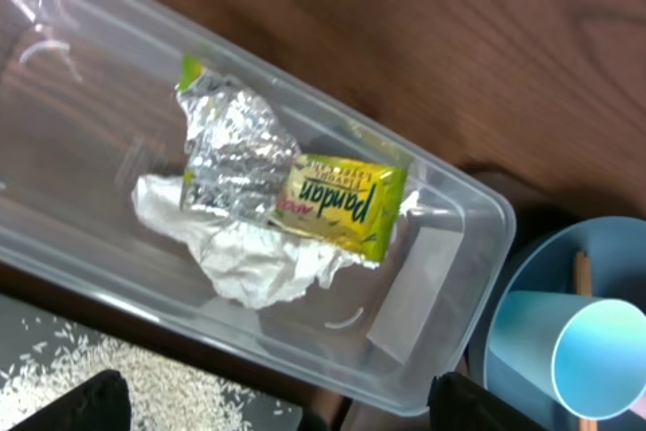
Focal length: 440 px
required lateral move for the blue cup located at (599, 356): right
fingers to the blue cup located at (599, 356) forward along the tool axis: 160 millimetres
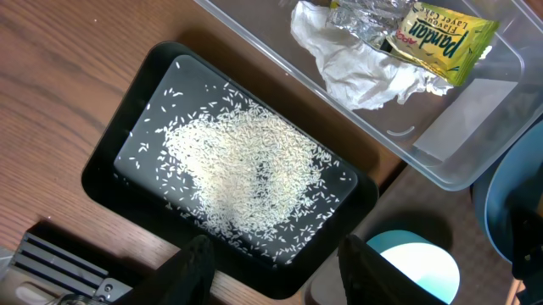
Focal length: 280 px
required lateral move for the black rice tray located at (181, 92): left
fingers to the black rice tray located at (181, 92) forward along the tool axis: 219 millimetres
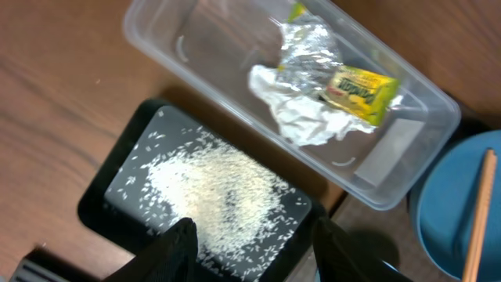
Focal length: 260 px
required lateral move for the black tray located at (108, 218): left
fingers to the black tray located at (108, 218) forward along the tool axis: 187 millimetres
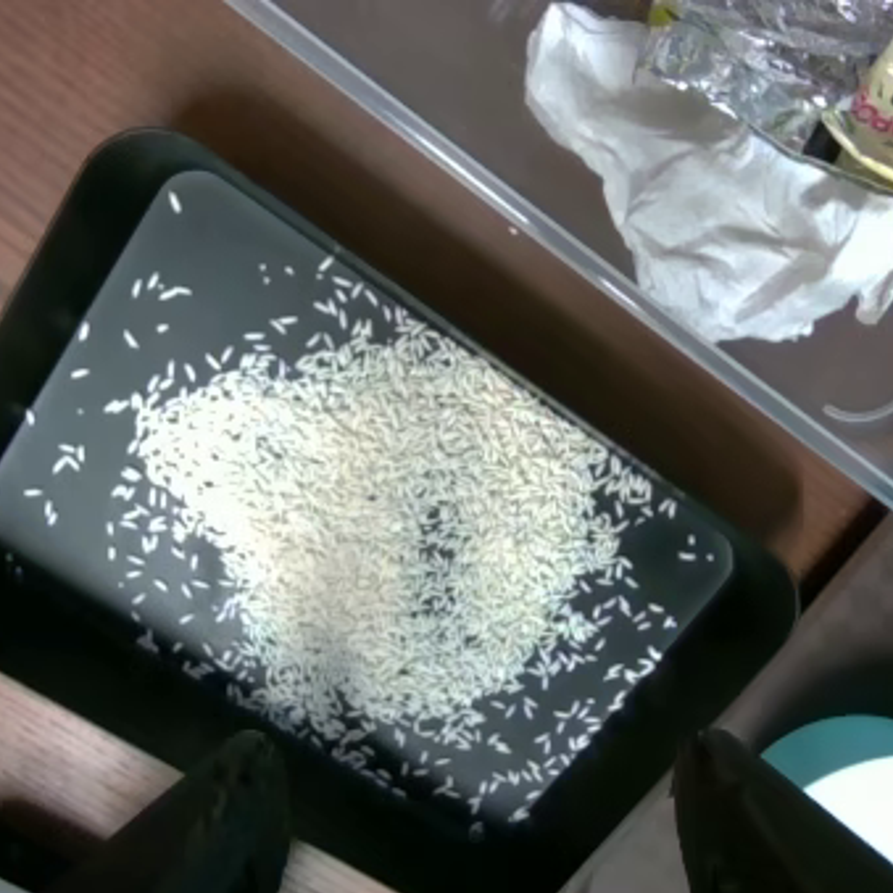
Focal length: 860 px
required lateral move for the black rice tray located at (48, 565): left
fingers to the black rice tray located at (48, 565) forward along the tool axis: 202 millimetres
